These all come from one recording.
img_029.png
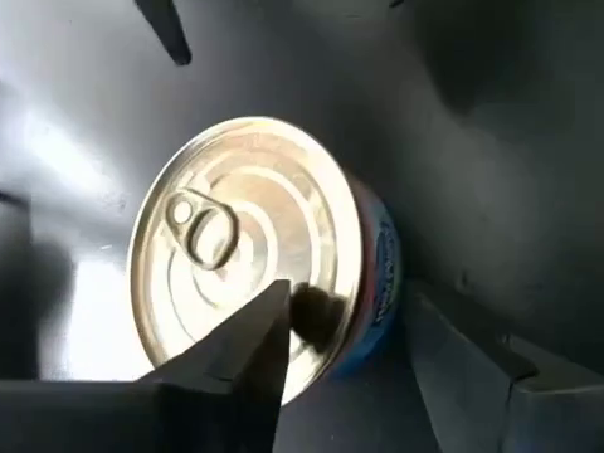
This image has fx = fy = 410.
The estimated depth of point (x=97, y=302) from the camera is 0.216 meters.
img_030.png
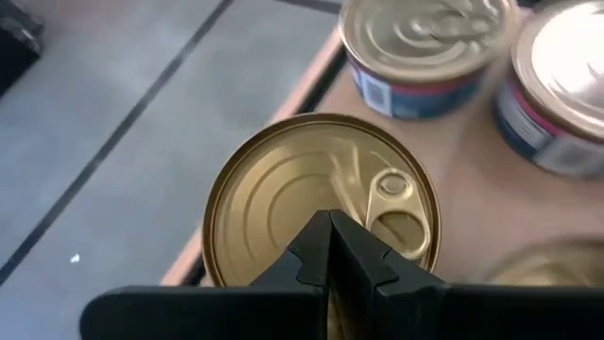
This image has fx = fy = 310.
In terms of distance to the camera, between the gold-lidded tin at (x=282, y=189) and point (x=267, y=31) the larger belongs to point (x=267, y=31).
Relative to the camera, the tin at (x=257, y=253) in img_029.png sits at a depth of 0.109 meters.
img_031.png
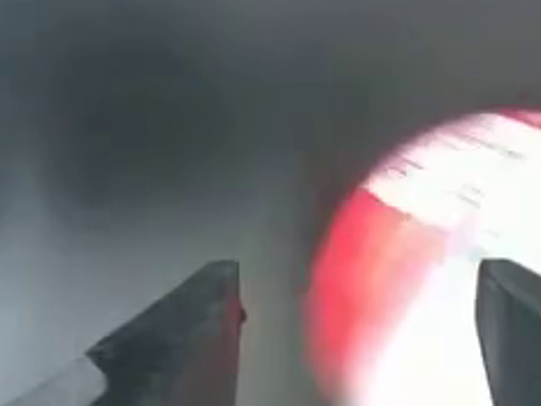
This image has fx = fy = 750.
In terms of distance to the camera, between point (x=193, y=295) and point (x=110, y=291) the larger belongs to point (x=110, y=291).
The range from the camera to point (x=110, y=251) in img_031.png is 0.140 meters.
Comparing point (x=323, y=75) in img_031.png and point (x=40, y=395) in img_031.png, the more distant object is point (x=323, y=75) in img_031.png.
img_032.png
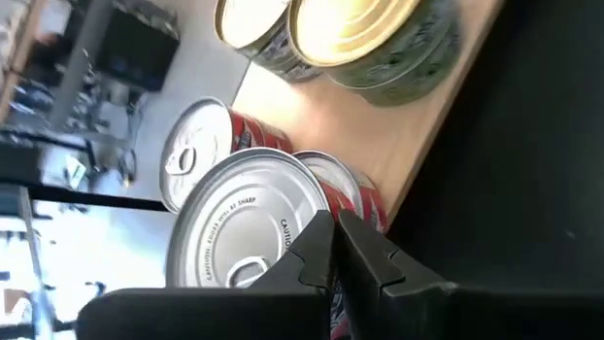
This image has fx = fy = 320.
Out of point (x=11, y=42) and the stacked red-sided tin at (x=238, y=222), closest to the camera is the stacked red-sided tin at (x=238, y=222).
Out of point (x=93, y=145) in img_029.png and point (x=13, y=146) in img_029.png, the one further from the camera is point (x=13, y=146) in img_029.png.
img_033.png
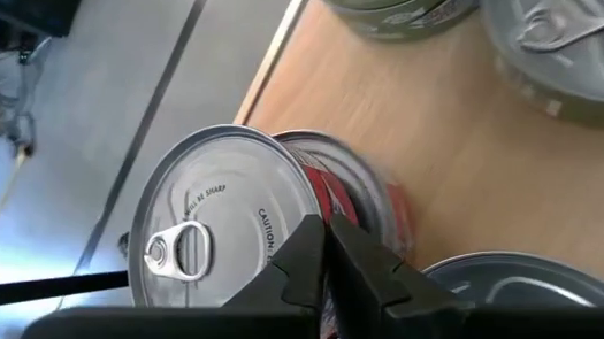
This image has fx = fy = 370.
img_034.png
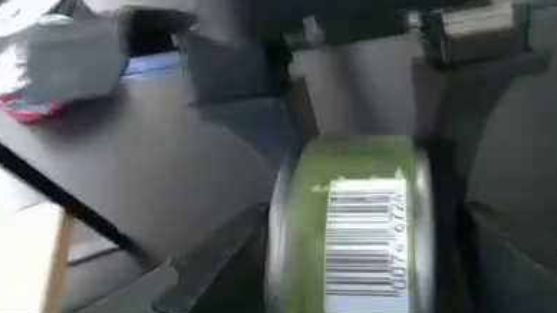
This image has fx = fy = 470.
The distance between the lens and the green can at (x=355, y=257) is 0.092 meters.
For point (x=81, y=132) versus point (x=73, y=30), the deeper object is point (x=81, y=132).
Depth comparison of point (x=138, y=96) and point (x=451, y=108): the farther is point (x=138, y=96).
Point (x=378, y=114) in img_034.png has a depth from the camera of 0.249 meters.
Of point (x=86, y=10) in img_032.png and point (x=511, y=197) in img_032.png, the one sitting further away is point (x=86, y=10) in img_032.png.
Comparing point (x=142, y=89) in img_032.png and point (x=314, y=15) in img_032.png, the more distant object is point (x=142, y=89) in img_032.png.
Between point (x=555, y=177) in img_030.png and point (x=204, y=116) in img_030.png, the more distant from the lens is point (x=204, y=116) in img_030.png.
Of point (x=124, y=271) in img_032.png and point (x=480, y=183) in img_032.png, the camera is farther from point (x=124, y=271) in img_032.png.
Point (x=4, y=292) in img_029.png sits 0.270 meters from the camera.
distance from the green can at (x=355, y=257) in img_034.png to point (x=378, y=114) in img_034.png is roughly 0.167 meters
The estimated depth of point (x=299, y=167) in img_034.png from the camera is 0.109 meters.
